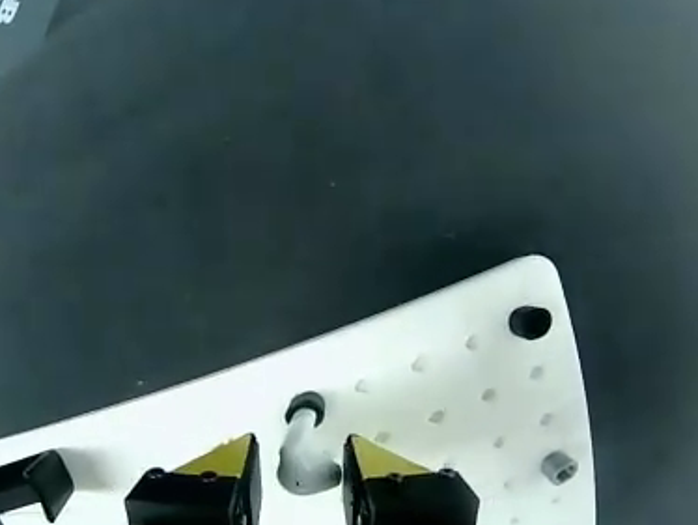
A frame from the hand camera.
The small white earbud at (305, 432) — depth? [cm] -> Somewhere near 10.1 cm.
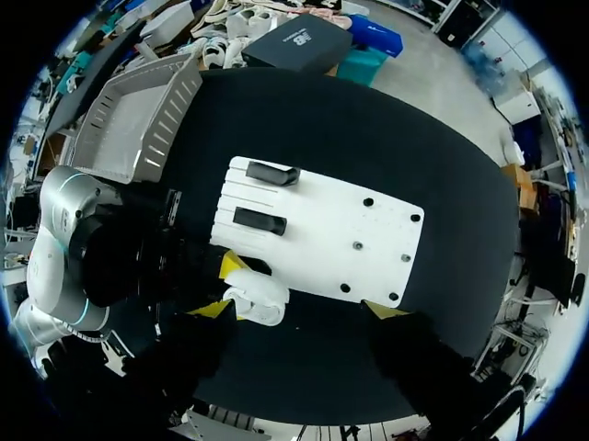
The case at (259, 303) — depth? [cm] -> Somewhere near 13.5 cm.
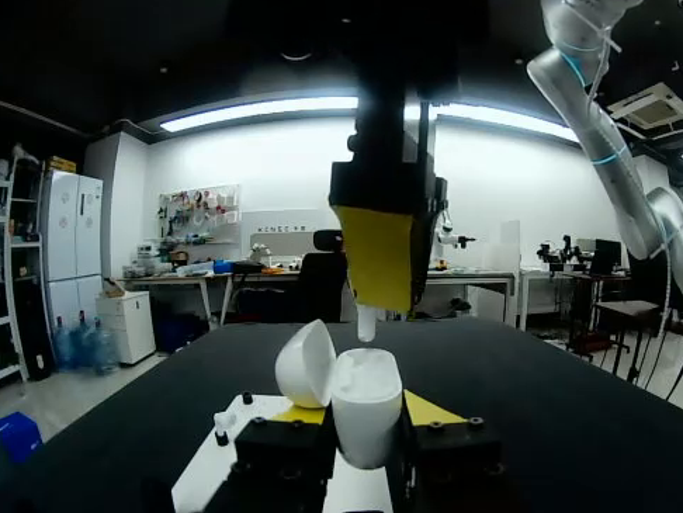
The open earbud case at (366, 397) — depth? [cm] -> Somewhere near 8.5 cm.
